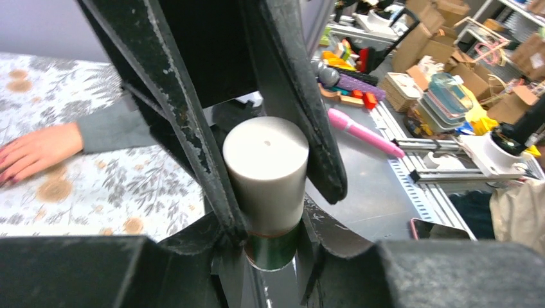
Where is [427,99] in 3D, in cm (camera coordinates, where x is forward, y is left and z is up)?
(227.5, -127.6, 48.0)

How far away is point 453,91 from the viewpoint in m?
2.254

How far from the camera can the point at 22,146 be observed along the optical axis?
43.9cm

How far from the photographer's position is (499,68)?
307.1 centimetres

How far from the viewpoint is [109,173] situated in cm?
49.0

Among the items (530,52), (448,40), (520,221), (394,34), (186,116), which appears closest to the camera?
(186,116)

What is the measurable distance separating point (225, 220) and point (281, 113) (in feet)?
0.142

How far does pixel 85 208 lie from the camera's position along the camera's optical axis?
44.0 cm

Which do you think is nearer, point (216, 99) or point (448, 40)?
point (216, 99)

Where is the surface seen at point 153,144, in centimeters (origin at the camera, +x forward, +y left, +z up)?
(55.9, 24.4, 2.6)

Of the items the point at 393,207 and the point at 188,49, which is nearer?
the point at 188,49

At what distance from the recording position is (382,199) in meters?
0.636

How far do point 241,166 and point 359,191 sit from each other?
59.6 cm

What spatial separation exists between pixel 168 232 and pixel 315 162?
1.431 feet

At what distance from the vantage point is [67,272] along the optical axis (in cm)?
3.1

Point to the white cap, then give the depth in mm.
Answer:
(265, 157), 75 mm

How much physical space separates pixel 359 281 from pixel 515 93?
3.501 metres

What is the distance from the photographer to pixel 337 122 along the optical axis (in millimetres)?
730
